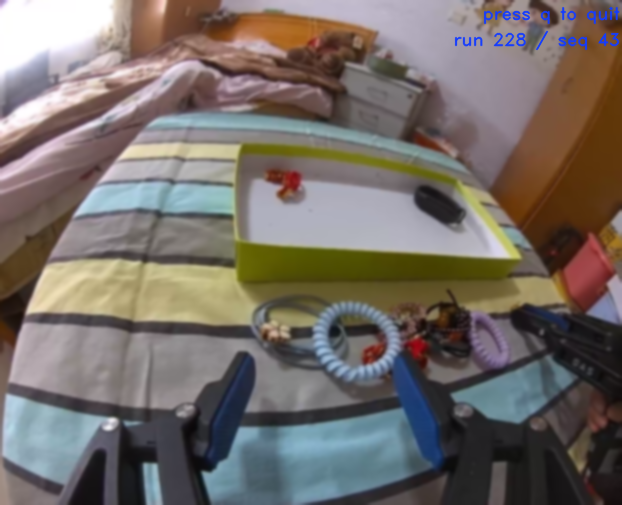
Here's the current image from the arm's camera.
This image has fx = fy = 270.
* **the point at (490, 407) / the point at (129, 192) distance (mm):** 348
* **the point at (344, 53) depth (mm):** 1141
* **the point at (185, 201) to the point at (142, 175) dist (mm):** 73
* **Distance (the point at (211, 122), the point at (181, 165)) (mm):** 143
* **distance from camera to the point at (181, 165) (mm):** 261
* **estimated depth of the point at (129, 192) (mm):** 211
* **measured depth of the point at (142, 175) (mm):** 234
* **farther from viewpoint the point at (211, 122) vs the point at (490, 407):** point at (211, 122)
